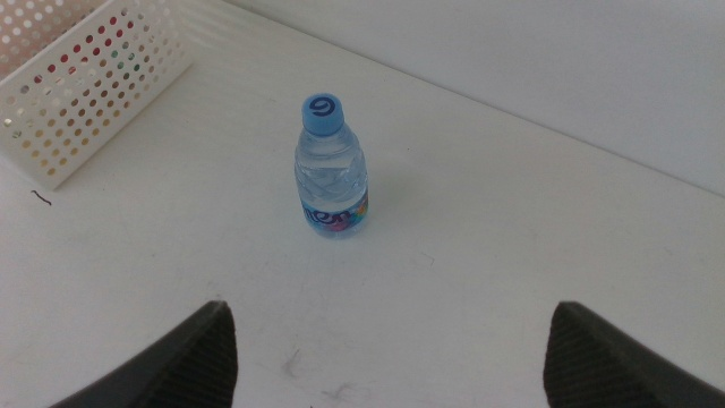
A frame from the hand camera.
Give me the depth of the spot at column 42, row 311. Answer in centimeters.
48.7 cm.
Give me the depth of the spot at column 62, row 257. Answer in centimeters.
51.5 cm.
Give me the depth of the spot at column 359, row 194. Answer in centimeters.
48.0 cm.
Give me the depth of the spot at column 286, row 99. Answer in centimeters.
63.6 cm.
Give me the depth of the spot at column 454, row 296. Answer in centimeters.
49.2 cm.
